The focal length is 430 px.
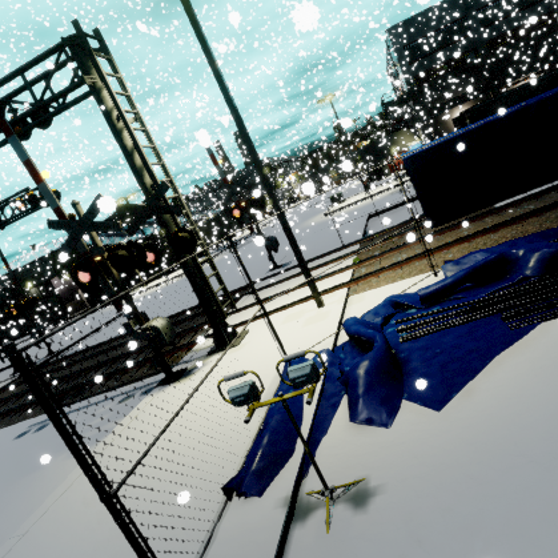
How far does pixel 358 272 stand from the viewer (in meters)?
14.4

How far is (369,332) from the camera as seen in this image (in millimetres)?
7682

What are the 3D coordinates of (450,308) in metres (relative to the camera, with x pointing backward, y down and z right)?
(-7.77, 0.56, 3.28)

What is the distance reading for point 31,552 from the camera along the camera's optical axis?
22.3ft

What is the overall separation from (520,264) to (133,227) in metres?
9.45

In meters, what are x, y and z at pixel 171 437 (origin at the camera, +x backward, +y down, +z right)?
(-8.38, 3.02, -2.00)

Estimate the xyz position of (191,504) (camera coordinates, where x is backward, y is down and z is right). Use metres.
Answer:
(-5.98, 3.08, -1.17)

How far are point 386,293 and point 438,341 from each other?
3980 millimetres

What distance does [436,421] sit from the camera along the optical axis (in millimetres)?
5381

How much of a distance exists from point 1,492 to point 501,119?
1418 centimetres

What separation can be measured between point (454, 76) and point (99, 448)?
49418 mm

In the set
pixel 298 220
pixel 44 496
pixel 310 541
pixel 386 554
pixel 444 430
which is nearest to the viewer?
pixel 386 554

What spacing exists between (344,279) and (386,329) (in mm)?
5364

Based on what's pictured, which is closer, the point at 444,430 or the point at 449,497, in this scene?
the point at 449,497

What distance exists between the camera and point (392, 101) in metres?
44.4

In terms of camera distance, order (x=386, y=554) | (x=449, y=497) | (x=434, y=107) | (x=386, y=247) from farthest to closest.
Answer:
(x=434, y=107) > (x=386, y=247) > (x=449, y=497) > (x=386, y=554)

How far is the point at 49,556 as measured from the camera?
21.1 feet

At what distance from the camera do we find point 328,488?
4906mm

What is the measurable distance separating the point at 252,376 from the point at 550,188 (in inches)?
426

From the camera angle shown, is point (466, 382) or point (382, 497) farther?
point (466, 382)

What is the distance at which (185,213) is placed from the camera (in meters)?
12.4

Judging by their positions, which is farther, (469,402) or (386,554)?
(469,402)

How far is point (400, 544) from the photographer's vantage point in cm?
398
